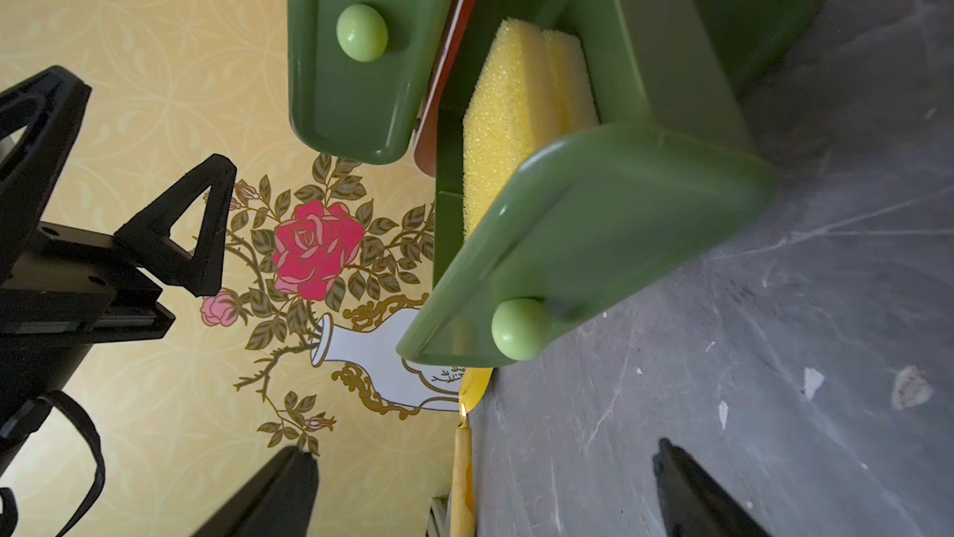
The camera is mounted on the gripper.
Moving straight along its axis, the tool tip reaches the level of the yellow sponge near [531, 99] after 13cm.
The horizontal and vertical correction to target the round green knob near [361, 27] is 5cm to the left and 8cm up.
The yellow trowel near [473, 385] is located 37cm from the end effector's fingertips.
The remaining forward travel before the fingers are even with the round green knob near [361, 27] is 15cm.
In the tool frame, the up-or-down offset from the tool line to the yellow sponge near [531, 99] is 5cm up.
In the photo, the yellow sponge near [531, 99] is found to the right of the gripper.
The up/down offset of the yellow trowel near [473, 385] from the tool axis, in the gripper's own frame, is 25cm down.
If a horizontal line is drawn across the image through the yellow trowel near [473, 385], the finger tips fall below it.
